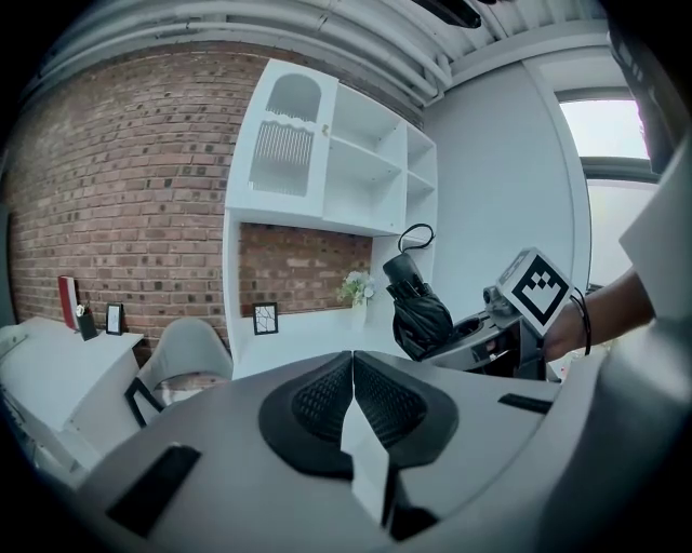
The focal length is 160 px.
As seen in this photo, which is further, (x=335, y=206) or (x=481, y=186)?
(x=481, y=186)

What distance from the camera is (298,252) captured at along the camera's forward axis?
2.674 ft

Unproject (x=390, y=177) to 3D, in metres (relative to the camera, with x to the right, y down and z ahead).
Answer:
(0.213, -0.506, 0.763)

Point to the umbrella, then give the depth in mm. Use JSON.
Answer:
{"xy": [418, 312], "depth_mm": 184}

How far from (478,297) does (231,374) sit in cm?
151.7

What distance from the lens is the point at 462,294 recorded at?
1054 millimetres

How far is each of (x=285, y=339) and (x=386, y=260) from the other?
0.619 metres

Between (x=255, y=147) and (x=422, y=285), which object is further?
(x=255, y=147)

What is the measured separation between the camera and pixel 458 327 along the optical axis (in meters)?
0.226

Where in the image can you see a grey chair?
[190, 351]

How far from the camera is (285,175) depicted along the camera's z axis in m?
0.444

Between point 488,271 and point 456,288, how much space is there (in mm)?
259

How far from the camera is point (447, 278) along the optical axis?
1152 millimetres

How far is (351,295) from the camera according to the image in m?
0.729

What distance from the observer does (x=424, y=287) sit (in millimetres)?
191

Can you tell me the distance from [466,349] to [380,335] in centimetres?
69.0

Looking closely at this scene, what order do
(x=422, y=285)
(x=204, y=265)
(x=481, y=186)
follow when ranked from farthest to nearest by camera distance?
(x=481, y=186), (x=204, y=265), (x=422, y=285)

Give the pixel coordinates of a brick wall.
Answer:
[130,183]

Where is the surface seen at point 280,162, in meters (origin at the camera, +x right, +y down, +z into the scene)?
(-0.214, -0.350, 0.428)

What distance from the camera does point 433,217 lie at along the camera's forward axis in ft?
2.896
